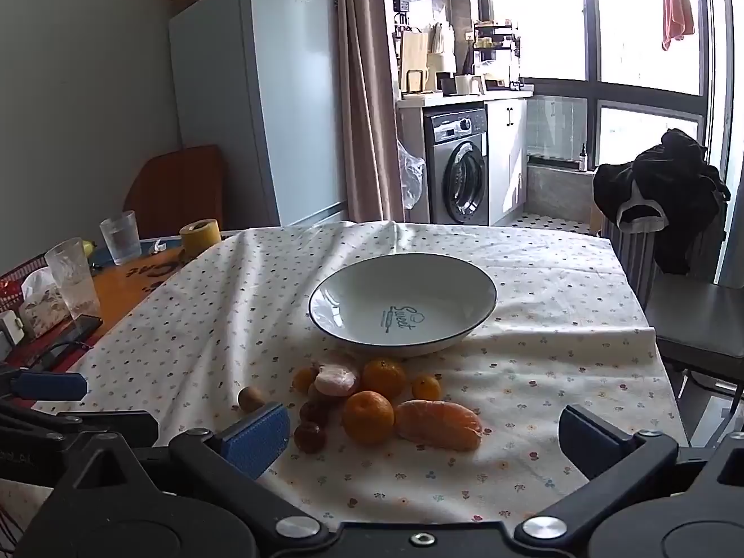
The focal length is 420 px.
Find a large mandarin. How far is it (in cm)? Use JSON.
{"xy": [368, 417], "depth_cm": 31.5}
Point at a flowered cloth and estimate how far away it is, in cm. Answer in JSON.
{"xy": [552, 295], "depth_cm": 51.3}
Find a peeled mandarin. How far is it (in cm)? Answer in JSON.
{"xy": [439, 423], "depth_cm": 32.5}
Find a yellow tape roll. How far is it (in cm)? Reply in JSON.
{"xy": [200, 237], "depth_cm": 71.7}
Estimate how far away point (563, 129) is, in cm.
277.9
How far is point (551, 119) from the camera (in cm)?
278.6
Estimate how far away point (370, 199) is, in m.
1.521
